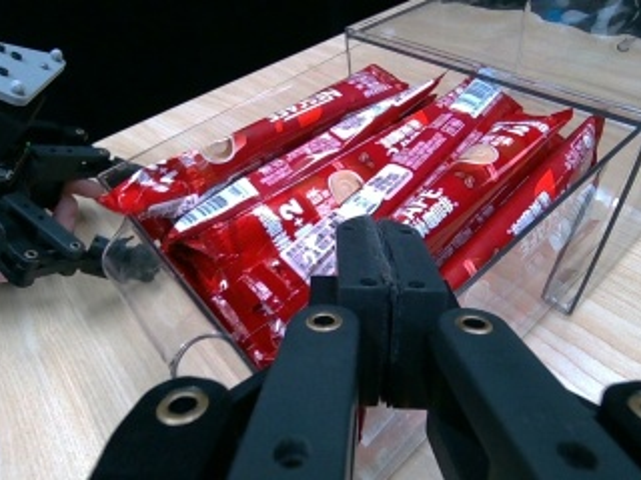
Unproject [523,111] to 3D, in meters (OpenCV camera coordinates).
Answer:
(0.085, -0.054, 0.178)

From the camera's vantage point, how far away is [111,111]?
100.0 centimetres

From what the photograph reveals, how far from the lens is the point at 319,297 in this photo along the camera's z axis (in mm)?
89

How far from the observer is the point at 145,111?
1.059m

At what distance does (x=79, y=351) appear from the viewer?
0.246m

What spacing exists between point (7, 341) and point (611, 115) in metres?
0.322

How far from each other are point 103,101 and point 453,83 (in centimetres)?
97.9

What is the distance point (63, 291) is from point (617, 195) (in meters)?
0.304

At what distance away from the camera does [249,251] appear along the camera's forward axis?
13.3cm

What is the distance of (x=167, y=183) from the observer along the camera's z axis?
16.7 centimetres

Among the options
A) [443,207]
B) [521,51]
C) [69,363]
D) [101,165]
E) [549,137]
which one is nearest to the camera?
[443,207]

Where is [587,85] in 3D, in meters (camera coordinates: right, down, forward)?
(0.207, -0.120, 0.326)

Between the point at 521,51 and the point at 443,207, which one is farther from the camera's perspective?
the point at 521,51

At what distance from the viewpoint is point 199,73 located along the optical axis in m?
1.108

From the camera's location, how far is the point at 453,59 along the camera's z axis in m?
0.196

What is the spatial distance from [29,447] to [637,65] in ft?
1.401

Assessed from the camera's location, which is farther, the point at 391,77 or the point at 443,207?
the point at 391,77

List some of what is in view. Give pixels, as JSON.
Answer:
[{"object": "clear box", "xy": [617, 229]}]
